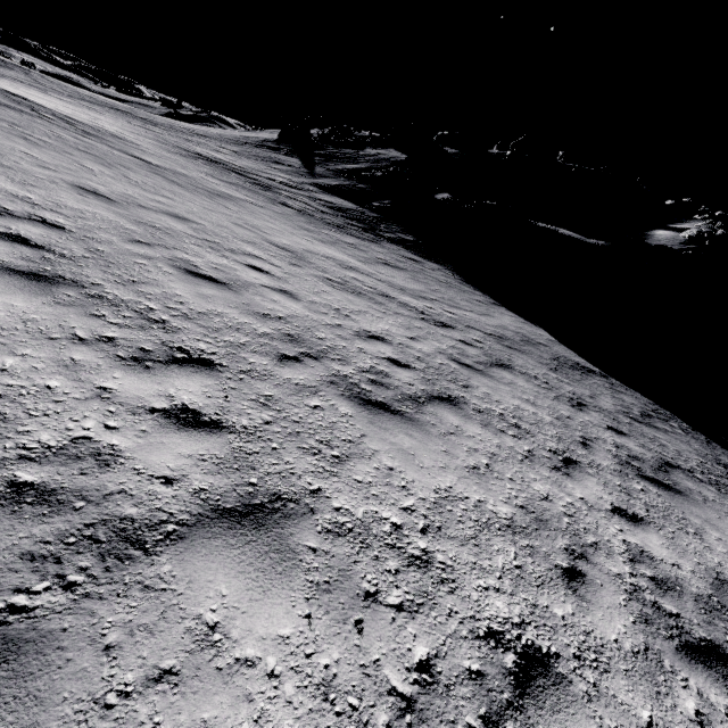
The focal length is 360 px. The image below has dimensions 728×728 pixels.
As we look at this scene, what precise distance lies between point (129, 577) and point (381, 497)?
81.1 inches

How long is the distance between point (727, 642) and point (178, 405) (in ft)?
19.4

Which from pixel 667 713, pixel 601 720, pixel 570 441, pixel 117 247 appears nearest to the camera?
pixel 601 720

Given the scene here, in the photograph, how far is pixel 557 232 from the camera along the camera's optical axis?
24.0 meters

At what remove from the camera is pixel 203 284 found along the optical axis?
20.6ft

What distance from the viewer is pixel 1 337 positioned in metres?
3.25

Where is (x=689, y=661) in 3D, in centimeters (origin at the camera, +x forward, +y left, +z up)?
(322, -288, -263)

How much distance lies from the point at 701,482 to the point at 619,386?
5225mm

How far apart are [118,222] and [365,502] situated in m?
7.50

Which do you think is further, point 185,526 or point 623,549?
point 623,549

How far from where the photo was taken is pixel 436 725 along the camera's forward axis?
6.63 ft

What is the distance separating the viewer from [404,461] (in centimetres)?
414

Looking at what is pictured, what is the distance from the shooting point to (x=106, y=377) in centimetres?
337

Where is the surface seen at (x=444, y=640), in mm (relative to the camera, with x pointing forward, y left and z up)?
(2469, -544, -1879)

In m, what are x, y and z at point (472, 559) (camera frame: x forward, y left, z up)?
(3.24, -0.97, -1.74)

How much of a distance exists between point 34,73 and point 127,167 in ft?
141

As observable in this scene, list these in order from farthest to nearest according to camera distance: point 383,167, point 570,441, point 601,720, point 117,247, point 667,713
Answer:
point 383,167
point 570,441
point 117,247
point 667,713
point 601,720

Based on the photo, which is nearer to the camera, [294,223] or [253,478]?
[253,478]

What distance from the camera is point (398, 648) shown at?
2.30 metres

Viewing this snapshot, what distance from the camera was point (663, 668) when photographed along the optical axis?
3.03 metres

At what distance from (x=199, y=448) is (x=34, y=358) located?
1.68m

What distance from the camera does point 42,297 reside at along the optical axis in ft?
13.3

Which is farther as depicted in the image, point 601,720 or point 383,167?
point 383,167
